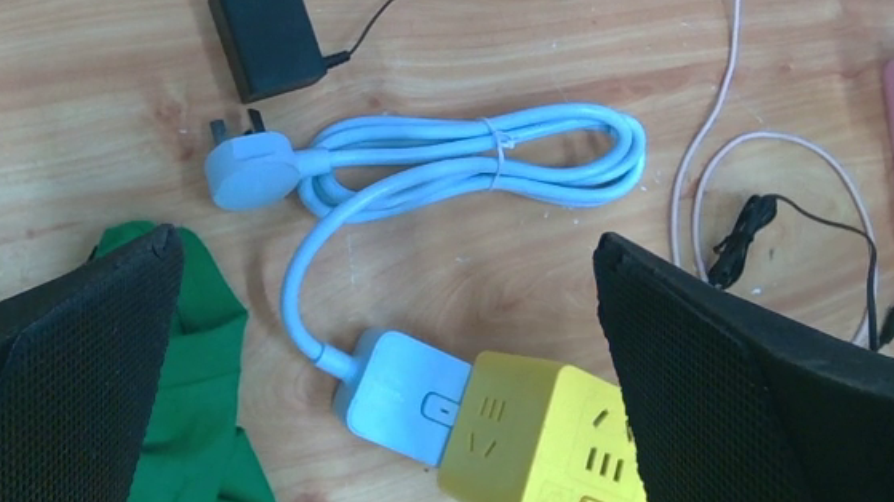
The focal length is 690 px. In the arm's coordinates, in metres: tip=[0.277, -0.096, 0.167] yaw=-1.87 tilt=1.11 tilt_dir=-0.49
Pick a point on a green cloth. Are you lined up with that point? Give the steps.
Green cloth: at (208, 402)
Going straight down, the gripper lands at: (256, 261)
Offset right in the image ≈ -0.020 m
Offset up in the image ≈ -0.053 m
Image right, in the arm's axes = (cos(yaw), sin(yaw)) = (cos(-1.87), sin(-1.87)) = (-0.295, -0.956)
Image up, in the arm's axes = (-sin(yaw), cos(yaw)) = (0.956, -0.295)
Move = offset right × image right + offset up × image up = -0.020 × (-0.295, -0.956) + (-0.053) × (0.956, -0.295) = (-0.045, 0.035) m
Goal = tip + move = (0.277, -0.096) + (-0.045, 0.035) = (0.232, -0.061) m
Length of the move = √((-0.045)² + 0.035²) = 0.057 m
Lined up (within 0.02 m)? 0.057 ≥ 0.02, so no
